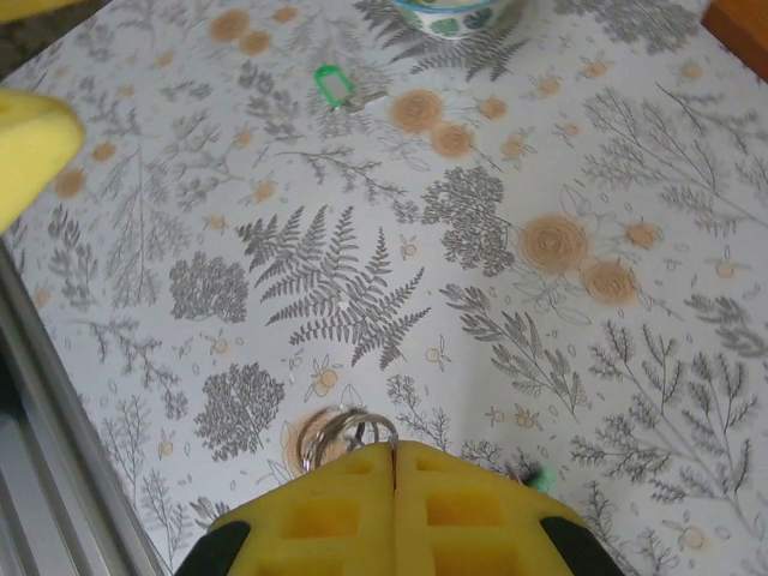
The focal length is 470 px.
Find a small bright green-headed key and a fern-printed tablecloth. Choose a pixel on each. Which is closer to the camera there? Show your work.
Small bright green-headed key: pixel (335, 84), depth ≈ 37.9 cm
Fern-printed tablecloth: pixel (360, 276), depth ≈ 31.6 cm
Depths: 31.6 < 37.9
Closer to the camera: fern-printed tablecloth
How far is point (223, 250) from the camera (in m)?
0.345
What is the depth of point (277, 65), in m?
0.402
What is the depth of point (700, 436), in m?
0.245
